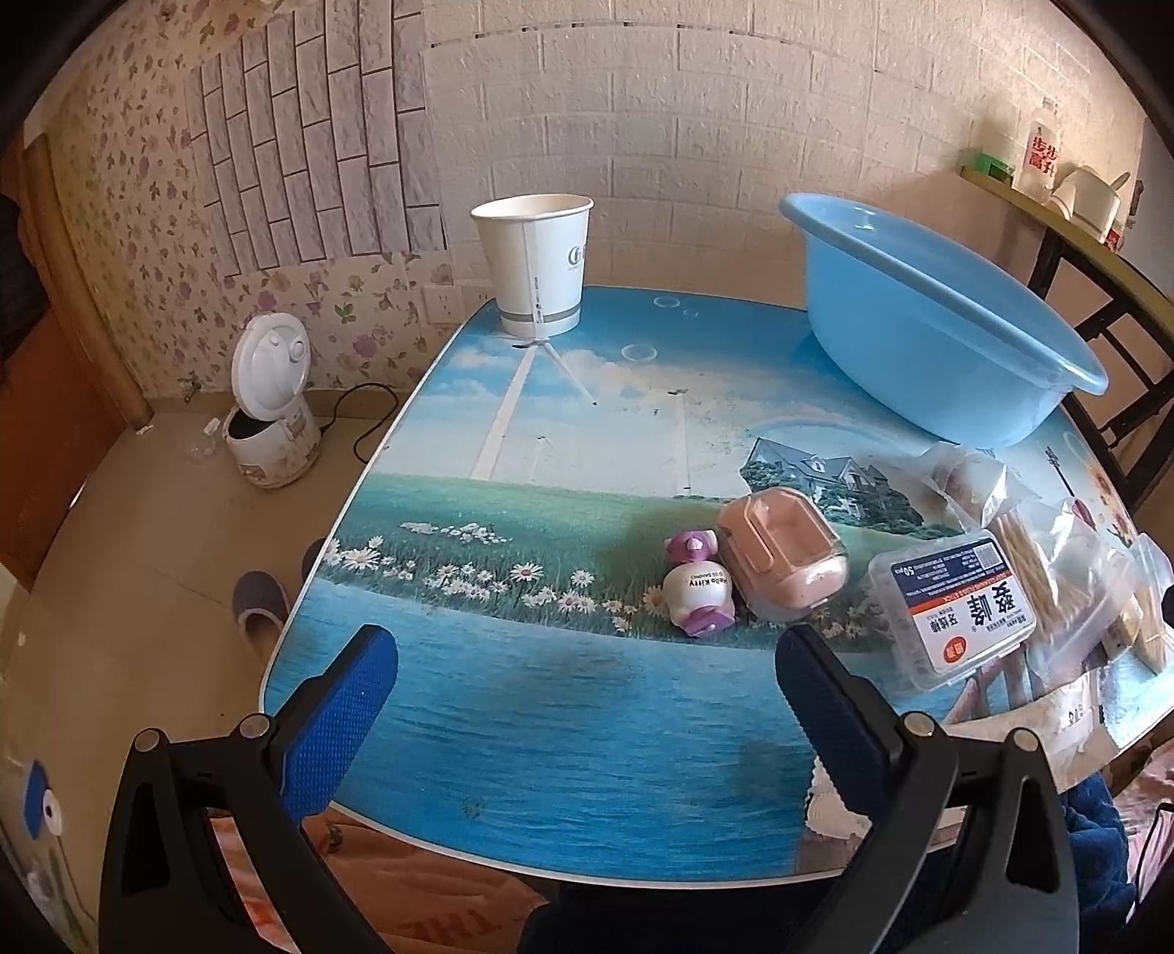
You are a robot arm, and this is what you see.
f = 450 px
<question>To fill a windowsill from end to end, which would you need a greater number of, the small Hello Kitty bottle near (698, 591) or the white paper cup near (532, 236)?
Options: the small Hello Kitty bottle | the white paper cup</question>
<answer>the small Hello Kitty bottle</answer>
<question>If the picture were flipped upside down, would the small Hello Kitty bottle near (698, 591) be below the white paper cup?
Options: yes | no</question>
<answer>no</answer>
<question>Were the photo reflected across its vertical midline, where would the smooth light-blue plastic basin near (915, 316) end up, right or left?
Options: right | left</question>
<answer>left</answer>
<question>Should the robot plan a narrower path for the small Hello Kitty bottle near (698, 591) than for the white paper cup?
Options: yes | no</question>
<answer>yes</answer>
